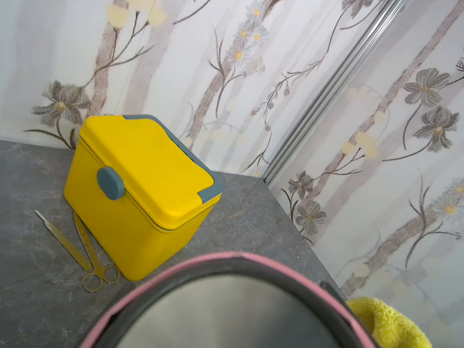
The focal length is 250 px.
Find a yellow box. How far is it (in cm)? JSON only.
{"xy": [141, 190], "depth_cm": 33.2}
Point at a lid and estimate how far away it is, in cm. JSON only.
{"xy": [169, 182], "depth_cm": 36.7}
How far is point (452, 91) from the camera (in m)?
0.625
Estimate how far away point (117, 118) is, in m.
0.413
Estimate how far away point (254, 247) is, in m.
0.613
